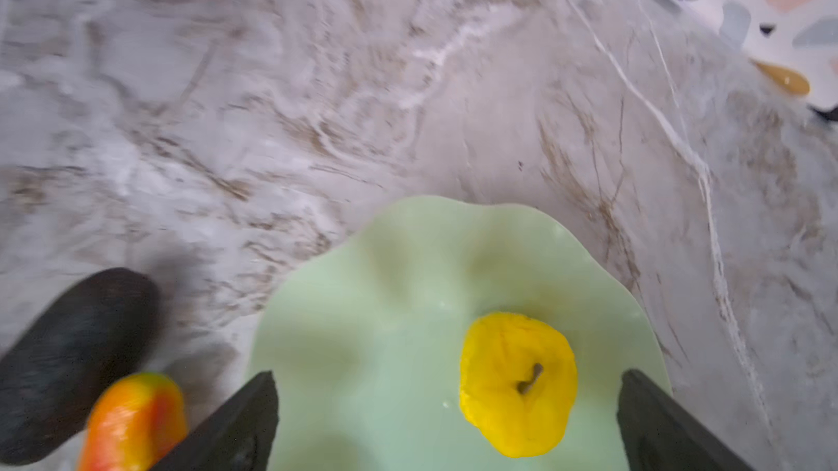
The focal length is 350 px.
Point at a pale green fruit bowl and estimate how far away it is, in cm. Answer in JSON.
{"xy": [365, 324], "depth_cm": 21.3}
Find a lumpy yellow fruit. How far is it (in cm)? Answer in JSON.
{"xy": [517, 358], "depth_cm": 17.4}
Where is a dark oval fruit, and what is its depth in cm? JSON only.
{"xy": [84, 343], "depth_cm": 17.8}
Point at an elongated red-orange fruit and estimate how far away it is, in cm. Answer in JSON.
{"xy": [136, 425], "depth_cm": 17.3}
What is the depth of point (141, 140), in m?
0.245
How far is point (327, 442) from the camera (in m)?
0.195
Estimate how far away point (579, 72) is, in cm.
30.5
